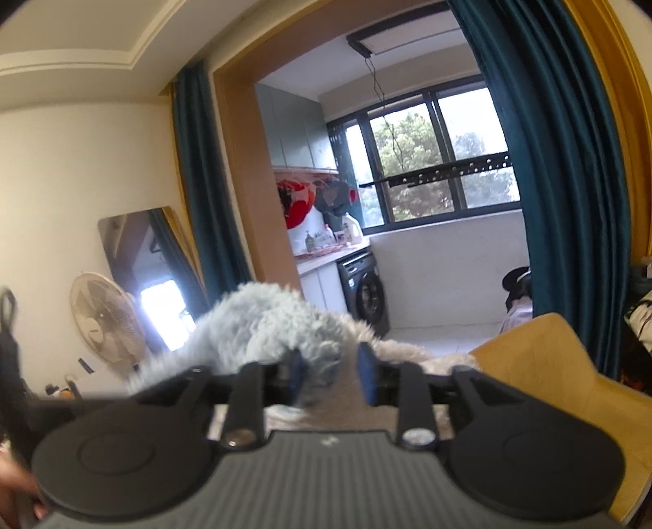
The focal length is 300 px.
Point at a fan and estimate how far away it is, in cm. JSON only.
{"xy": [105, 315], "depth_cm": 90.3}
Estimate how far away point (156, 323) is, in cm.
164.9
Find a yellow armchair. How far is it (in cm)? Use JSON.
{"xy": [542, 359], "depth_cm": 63.4}
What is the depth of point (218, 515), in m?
0.035
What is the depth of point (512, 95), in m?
0.765
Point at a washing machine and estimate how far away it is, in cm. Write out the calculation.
Pixel: (363, 289)
Edge pixels: (353, 254), (374, 331)
Size in pixels = √((374 − 353)² + (331 − 254)²) = 80 px
Real size ≈ 74.1 cm
Distance from the camera = focal length × real size / size in pixels = 300 × 74.1 / 80 = 277.9 cm
